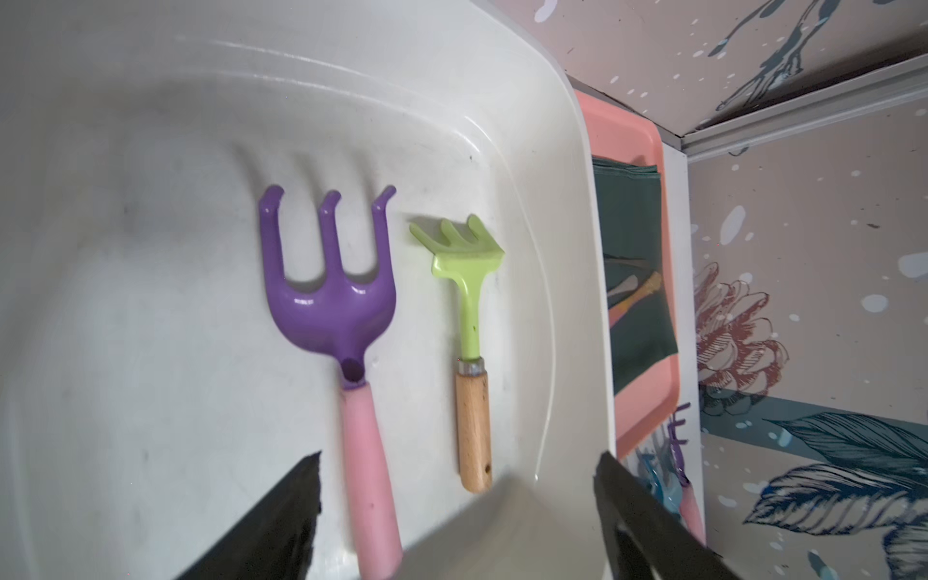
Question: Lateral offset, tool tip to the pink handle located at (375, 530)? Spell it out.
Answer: forty-seven millimetres to the left

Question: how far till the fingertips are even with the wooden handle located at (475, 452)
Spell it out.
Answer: ninety-one millimetres

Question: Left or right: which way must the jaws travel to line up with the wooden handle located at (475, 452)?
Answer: right

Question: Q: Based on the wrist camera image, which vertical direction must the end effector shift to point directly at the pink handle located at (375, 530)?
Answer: down

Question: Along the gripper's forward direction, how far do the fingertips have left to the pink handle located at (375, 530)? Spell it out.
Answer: forty-two millimetres

